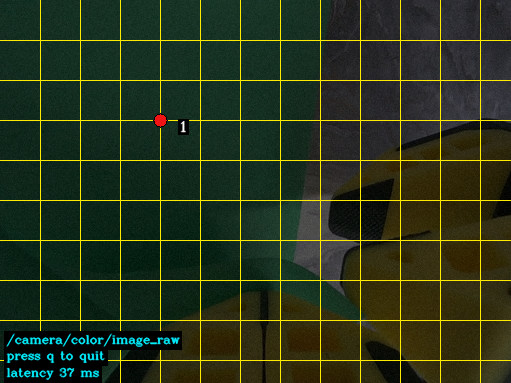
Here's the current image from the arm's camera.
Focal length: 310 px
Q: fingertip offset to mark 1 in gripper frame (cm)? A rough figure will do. Getting the fingertips onto mark 1 requires moving 3 centimeters to the left, 5 centimeters up and 1 centimeter forward.
